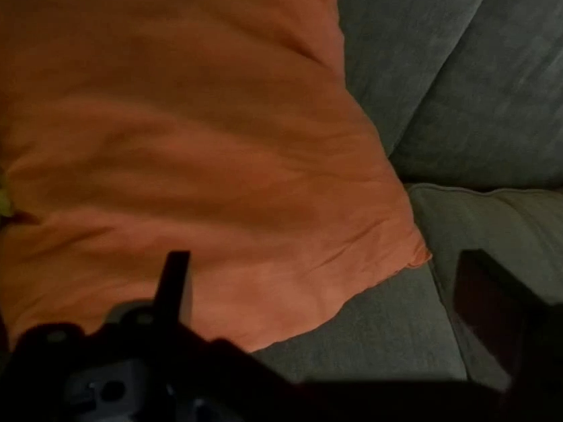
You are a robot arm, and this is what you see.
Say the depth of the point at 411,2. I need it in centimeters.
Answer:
about 62.2 cm
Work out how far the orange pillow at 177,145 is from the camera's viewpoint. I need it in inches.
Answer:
about 13.6 in
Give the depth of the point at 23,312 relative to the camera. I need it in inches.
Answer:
about 13.5 in
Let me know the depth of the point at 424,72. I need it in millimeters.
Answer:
about 714 mm
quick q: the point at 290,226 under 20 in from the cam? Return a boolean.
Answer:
true
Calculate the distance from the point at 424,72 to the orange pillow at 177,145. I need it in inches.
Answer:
about 19.0 in
